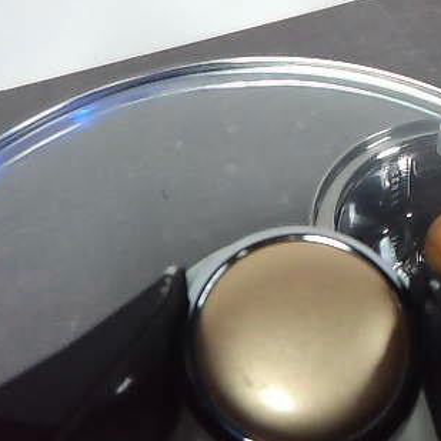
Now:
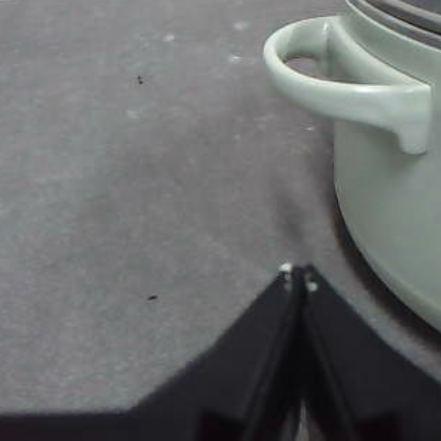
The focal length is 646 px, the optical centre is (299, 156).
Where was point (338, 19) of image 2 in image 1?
hidden
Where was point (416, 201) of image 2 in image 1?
hidden
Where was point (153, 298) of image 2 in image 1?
hidden
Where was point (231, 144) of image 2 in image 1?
hidden
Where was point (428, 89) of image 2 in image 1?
hidden
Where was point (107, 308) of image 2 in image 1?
hidden
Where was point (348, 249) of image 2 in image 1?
hidden
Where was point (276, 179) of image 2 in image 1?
hidden
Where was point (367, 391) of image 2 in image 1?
on the gripper
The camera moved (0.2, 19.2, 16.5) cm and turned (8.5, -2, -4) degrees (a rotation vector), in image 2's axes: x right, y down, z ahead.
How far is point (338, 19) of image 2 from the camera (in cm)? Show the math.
Match in image 1: hidden, so can't triangulate
Estimated depth ≈ 25.1 cm
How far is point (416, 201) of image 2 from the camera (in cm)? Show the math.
Match in image 1: hidden, so can't triangulate
Estimated depth ≈ 22.8 cm
